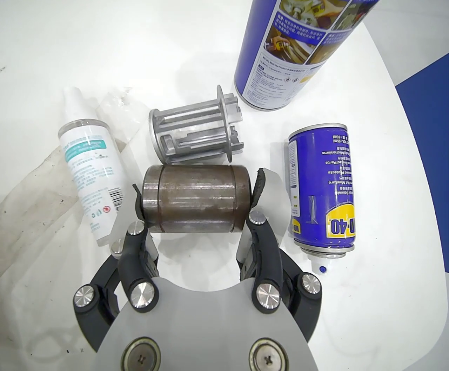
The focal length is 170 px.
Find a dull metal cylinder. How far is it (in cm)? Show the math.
Position in the image: (183, 199)
Edges: (142, 199), (250, 199)
Apparent size = 250 - 142 = 108 px
Physical size ≈ 6.6 cm
Depth = focal length * physical size / apparent size = 170 * 6.6 / 108 = 10.4 cm
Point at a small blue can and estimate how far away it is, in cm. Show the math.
Position in the image: (321, 192)
Edges: (317, 124), (325, 257)
Apparent size = sqrt((325 - 317)^2 + (257 - 124)^2) = 133 px
Physical size ≈ 9.7 cm
Depth = focal length * physical size / apparent size = 170 * 9.7 / 133 = 12.4 cm
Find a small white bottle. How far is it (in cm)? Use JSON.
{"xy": [91, 152], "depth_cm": 12.5}
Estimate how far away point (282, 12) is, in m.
0.078
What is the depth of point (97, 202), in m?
0.121
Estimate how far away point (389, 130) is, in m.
0.166
